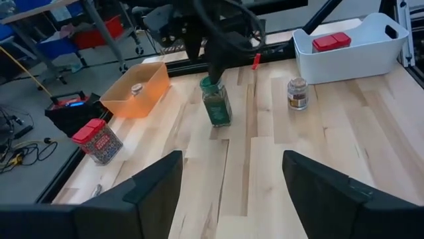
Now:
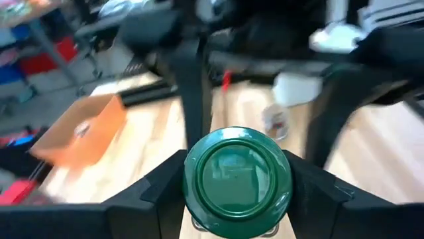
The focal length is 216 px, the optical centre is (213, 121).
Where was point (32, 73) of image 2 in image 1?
[84, 47]
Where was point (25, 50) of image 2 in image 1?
[80, 26]
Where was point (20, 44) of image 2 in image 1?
[75, 20]
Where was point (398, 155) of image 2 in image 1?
[403, 128]
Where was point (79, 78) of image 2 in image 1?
[123, 54]
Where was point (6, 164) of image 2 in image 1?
[62, 123]
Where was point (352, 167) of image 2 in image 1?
[358, 135]
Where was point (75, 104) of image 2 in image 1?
[130, 69]
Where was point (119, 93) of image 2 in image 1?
[166, 64]
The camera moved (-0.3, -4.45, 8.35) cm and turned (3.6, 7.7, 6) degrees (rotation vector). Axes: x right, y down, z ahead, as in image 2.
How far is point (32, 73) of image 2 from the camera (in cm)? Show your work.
Same point in image 1: (84, 47)
Lens distortion: small
With the camera's turn undone = (84, 47) rotated by (-3.6, -7.7, -6) degrees = (37, 72)
Disparity in x = 37 - 32 = 5 px, too small to triangulate
Estimated depth: about 282.7 cm
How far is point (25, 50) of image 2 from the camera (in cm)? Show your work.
Same point in image 1: (80, 26)
Lens distortion: small
With the camera's turn undone = (80, 26) rotated by (-3.6, -7.7, -6) degrees = (31, 50)
Disparity in x = 31 - 25 = 6 px, too small to triangulate
Estimated depth: about 282.6 cm
